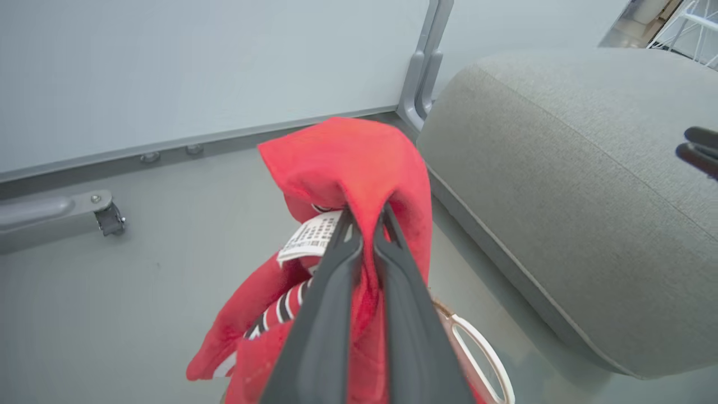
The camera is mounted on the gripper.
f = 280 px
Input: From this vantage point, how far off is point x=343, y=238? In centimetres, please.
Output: The camera is separated from point x=343, y=238 by 8.6 centimetres.
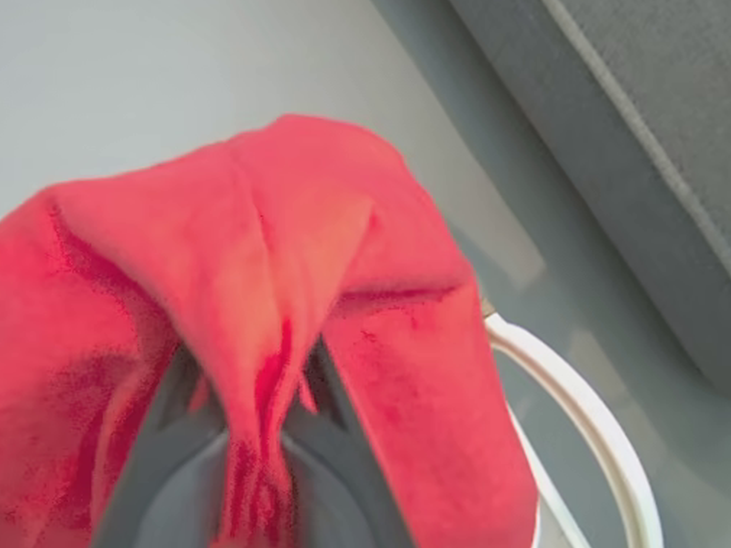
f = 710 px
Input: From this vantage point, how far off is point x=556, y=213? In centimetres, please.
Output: The camera is separated from point x=556, y=213 by 52.9 centimetres.
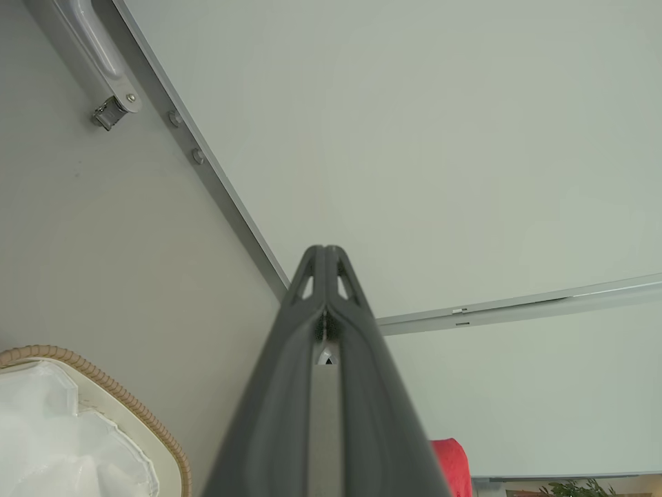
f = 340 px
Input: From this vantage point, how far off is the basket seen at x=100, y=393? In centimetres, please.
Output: The camera is separated from the basket seen at x=100, y=393 by 34.6 centimetres.
